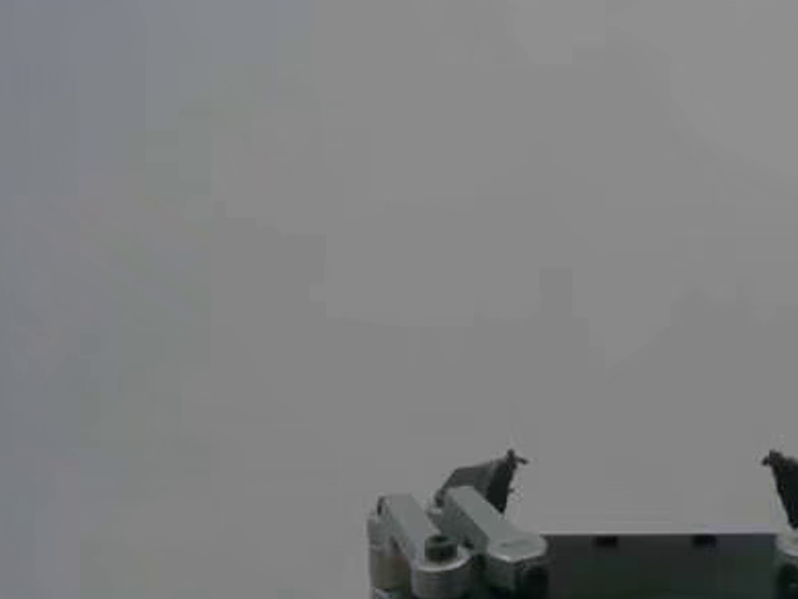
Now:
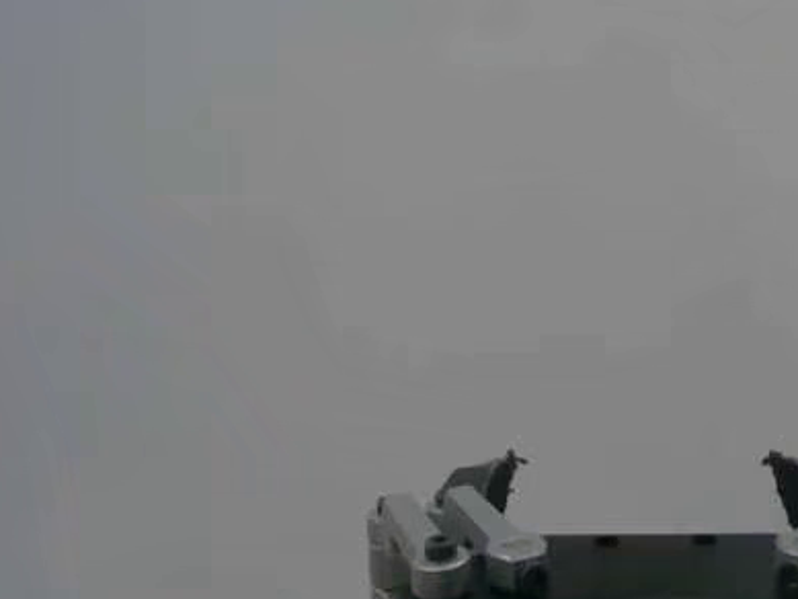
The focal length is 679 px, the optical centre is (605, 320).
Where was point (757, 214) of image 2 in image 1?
[740, 214]
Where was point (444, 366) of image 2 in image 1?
[431, 361]
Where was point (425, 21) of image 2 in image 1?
[414, 21]
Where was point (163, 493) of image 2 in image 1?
[154, 484]
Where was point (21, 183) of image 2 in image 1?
[12, 178]
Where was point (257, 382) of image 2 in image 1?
[247, 376]
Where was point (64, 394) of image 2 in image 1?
[56, 387]
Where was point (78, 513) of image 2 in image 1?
[70, 504]
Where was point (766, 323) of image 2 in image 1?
[747, 320]
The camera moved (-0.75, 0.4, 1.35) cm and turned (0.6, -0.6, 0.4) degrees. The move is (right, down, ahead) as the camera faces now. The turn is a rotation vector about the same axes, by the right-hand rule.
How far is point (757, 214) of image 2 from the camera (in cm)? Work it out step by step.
In image 1: (740, 214)
Lens distortion: small
Corrected for the turn = (740, 214) rotated by (-0.6, 0.6, -0.4) degrees = (746, 220)
Parallax in x = 746 − 757 = -11 px
Pixels from centre = 746 − 605 = 141 px
Depth = (focal length × move right − pixels from centre × move ahead) / parallax = (679 × (-0.75) − 141 × 1.35) / (-11) = (-509.25 − 190.35) / (-11) = -699.6 / (-11) = 63.6 cm
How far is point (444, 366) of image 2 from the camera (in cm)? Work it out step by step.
In image 1: (431, 361)
Lens distortion: small
Corrected for the turn = (431, 361) rotated by (-0.6, 0.6, -0.4) degrees = (439, 369)
Parallax in x = 439 − 444 = -5 px, too small to triangulate
Estimated depth ≈ 60.4 cm
